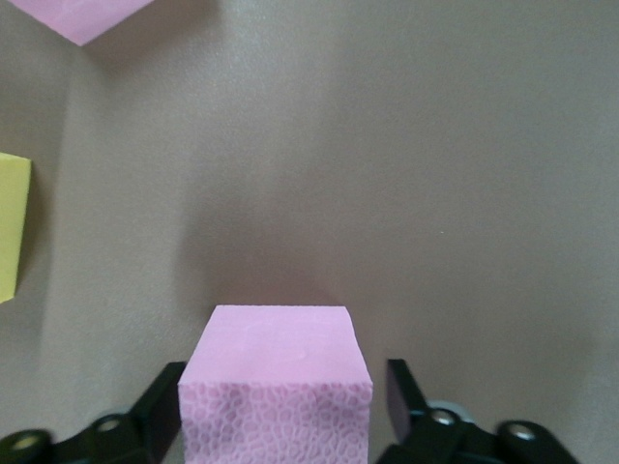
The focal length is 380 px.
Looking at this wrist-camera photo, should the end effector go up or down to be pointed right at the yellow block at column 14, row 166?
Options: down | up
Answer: up
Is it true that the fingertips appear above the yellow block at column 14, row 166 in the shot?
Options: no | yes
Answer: no
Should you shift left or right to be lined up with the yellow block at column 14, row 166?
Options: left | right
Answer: left
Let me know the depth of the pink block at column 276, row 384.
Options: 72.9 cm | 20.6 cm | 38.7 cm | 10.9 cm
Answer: 10.9 cm
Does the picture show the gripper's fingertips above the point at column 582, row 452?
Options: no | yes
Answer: yes
